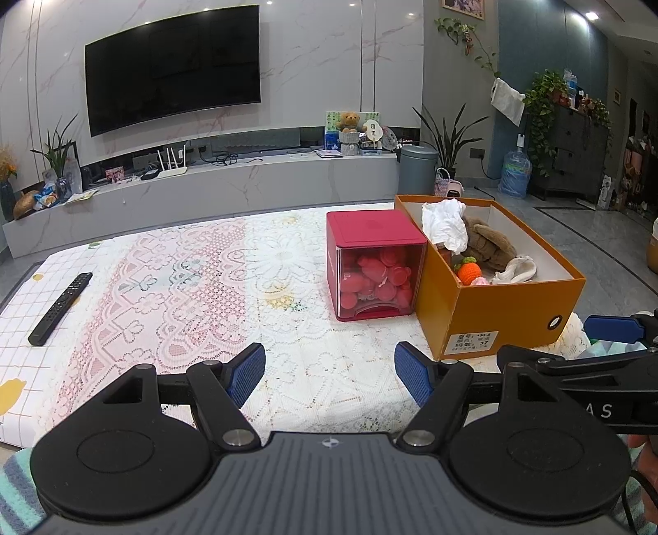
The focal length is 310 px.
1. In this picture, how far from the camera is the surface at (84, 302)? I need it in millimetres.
About 429 mm.
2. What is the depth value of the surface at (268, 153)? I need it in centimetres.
About 188.1 cm.
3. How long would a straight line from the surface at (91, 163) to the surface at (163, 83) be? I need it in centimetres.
About 78.6 cm.
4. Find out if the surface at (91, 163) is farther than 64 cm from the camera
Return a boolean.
True
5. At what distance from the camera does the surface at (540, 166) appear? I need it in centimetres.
About 212.6 cm.
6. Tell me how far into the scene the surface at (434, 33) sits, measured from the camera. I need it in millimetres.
About 1611 mm.
